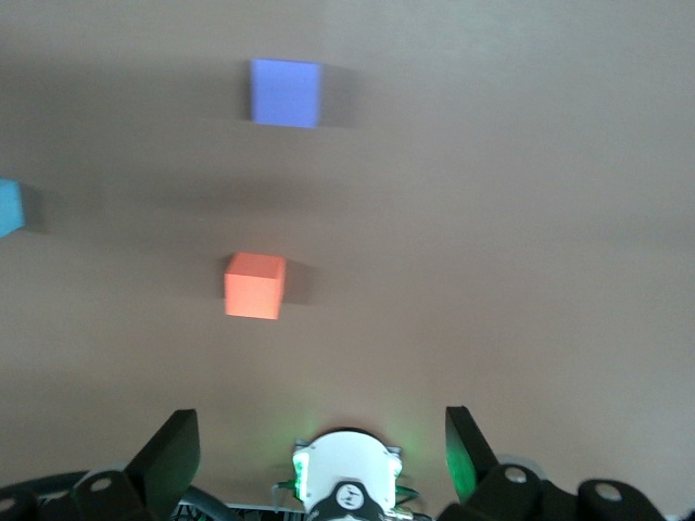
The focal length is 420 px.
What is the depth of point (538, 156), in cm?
49.1
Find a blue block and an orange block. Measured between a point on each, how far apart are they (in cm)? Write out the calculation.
Blue block: pixel (286, 87), depth ~ 40.5 cm
Orange block: pixel (254, 277), depth ~ 51.2 cm
Difference across the image ~ 19.5 cm
Depth difference = 51.2 - 40.5 = 10.7 cm
Straight-line distance = sqrt(difference across the image**2 + depth difference**2) = sqrt(19.5**2 + 10.7**2) = 22.2 cm
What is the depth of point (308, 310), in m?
0.60
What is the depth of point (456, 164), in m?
0.50
